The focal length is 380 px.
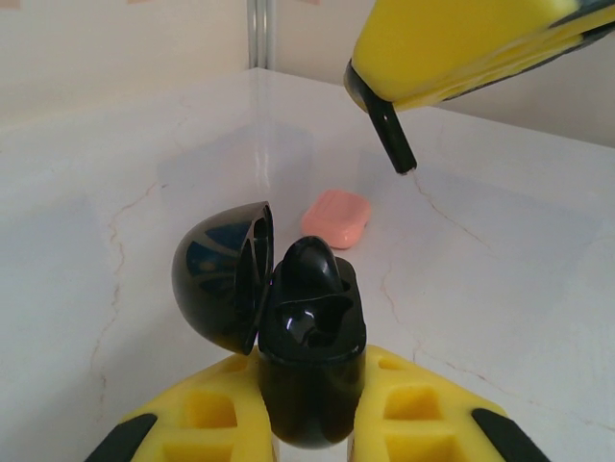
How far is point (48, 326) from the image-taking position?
20.5 cm

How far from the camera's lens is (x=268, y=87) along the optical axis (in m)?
0.607

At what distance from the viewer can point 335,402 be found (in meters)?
0.066

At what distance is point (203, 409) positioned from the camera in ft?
0.228

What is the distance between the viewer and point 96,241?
0.268 meters

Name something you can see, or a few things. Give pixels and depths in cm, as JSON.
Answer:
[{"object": "black charging case", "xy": [309, 332], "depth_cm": 7.3}, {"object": "rounded black earbud", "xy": [312, 259], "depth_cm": 8.5}, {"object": "white table", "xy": [116, 173], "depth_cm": 34.8}]

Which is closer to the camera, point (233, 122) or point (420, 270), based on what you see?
point (420, 270)

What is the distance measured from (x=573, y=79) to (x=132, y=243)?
0.585 metres

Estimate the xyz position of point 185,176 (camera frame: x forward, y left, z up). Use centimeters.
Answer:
(35.2, 11.4, 4.9)

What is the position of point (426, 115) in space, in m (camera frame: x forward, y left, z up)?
(0.532, -0.166, 0.159)

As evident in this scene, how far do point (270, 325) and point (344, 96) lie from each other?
0.564 metres

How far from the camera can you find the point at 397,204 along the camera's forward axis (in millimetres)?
331

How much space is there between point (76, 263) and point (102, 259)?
0.61 inches

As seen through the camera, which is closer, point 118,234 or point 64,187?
point 118,234

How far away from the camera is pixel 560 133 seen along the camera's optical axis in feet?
1.791

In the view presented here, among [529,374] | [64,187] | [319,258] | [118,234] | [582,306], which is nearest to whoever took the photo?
[319,258]

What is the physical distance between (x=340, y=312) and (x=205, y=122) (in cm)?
43.6

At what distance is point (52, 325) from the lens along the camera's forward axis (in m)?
0.206
